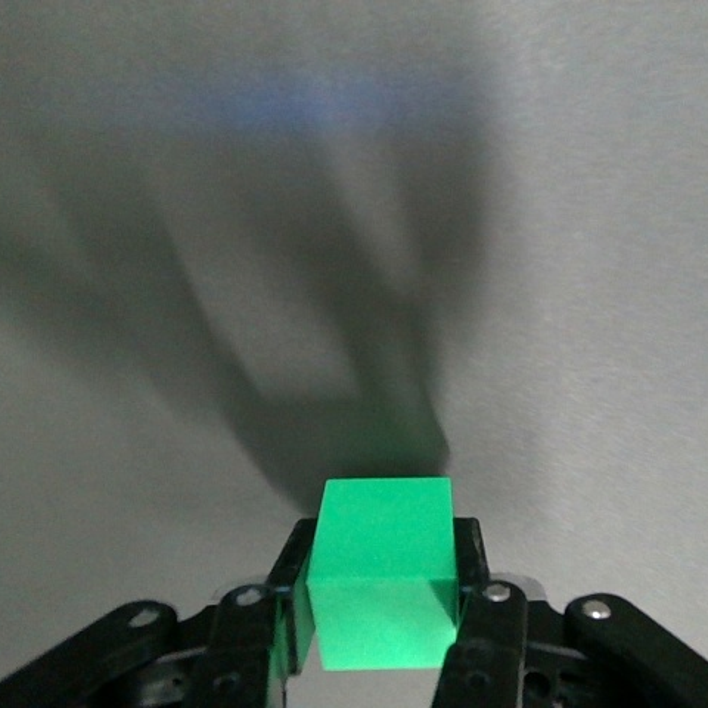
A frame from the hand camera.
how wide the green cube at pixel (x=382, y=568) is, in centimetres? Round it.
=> 4cm.
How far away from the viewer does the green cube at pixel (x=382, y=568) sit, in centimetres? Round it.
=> 13cm.
